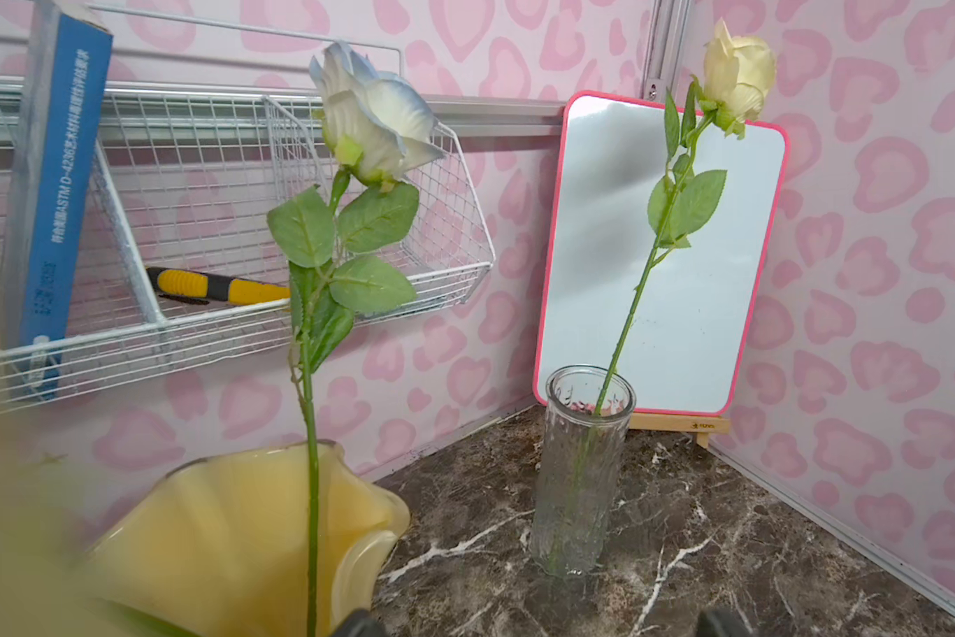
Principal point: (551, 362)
Input: Give me the position of the yellow vase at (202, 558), taking the gripper's closed fingertip point as the reference, in inches along the camera axes (x right, y down, z forward).
Output: -7.2, 1.8, 6.3
Input: Position of the cream rose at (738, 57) w.r.t. the fingertips, camera axes x right, y down, z forward, in inches.
Output: 6.3, -11.1, 11.0
